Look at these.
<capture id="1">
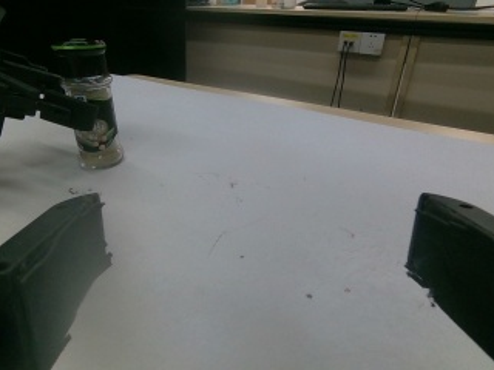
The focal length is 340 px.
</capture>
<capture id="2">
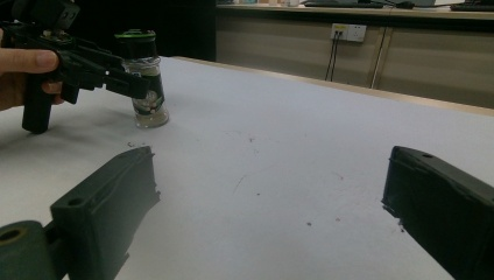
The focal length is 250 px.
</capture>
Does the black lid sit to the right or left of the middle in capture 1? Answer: left
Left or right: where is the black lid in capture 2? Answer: left
